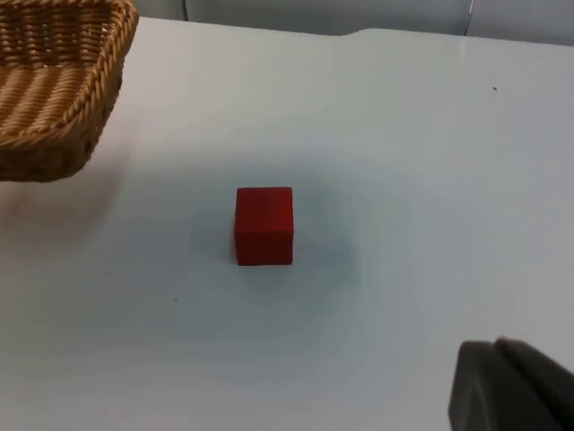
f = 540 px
* **depth reading for pixel (x=317, y=76):** 27 in.
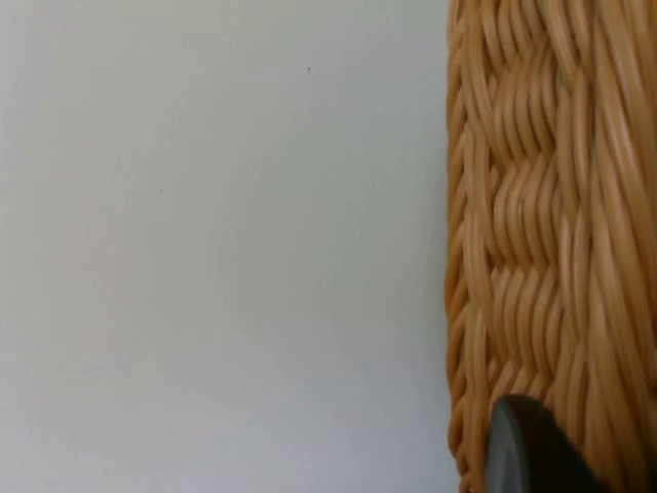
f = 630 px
* **depth reading for pixel (x=202, y=24):** 9 in.
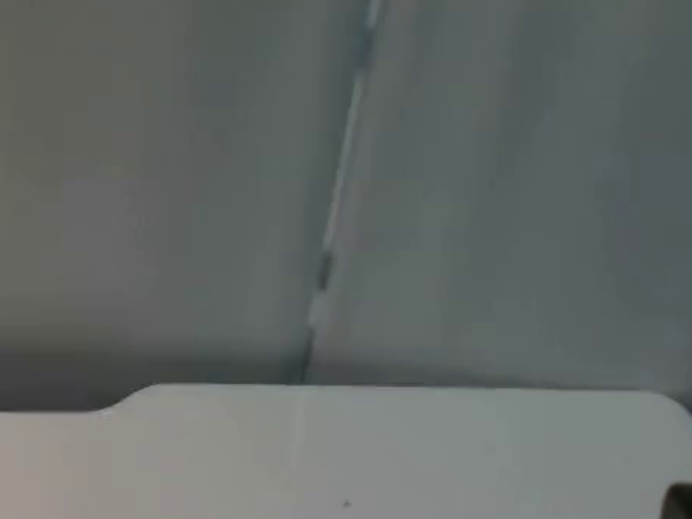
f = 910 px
* **depth reading for pixel (x=577, y=153):** 26 in.
